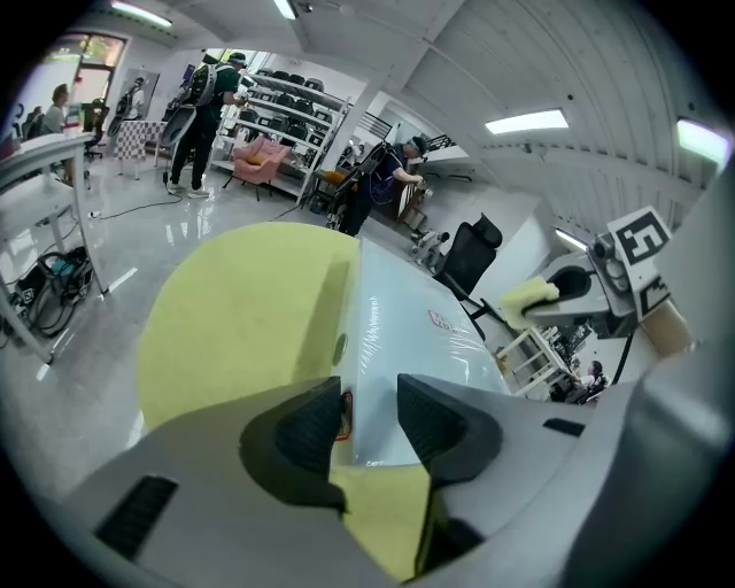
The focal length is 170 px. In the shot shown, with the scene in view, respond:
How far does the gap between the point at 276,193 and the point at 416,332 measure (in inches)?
135.76

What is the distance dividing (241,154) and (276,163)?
529mm

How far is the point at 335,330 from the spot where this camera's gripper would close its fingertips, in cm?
9.8

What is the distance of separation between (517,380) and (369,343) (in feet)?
11.532

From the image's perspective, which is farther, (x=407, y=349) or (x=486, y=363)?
(x=486, y=363)

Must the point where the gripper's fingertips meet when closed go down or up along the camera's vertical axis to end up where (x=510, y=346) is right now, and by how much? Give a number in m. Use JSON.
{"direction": "down", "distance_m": 0.555}

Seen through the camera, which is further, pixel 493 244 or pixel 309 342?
pixel 493 244

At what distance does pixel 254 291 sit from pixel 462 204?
5.532 m

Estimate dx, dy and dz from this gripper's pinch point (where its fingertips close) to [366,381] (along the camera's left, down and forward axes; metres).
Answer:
(0.008, 0.008, 0.003)

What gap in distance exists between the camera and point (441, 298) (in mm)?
237

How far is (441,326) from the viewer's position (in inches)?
6.80

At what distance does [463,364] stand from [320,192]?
333.1 centimetres

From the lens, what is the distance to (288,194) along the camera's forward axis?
286.4cm

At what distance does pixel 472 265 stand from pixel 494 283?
9.733 feet

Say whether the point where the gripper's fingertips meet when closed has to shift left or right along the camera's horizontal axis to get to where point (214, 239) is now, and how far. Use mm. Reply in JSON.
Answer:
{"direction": "left", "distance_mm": 213}

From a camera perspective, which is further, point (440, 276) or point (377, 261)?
point (440, 276)

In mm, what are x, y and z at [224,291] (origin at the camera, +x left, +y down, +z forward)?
(145, -2, 148)

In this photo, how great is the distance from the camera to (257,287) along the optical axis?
17.6 cm

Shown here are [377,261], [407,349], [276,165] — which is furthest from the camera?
[276,165]

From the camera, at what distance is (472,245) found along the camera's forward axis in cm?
120.1

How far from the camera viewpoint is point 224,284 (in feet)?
0.502

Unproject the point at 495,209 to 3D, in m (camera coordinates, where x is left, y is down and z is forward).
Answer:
(-2.998, -1.959, 3.272)

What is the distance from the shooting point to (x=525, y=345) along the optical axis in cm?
362.6

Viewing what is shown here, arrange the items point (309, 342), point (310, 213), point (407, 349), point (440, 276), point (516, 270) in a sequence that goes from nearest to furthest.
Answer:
point (407, 349), point (309, 342), point (440, 276), point (310, 213), point (516, 270)

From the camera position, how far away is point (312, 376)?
14.2cm

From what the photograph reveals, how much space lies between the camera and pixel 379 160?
5.168ft

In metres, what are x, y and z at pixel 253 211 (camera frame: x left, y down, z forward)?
(1.386, -1.000, 1.789)
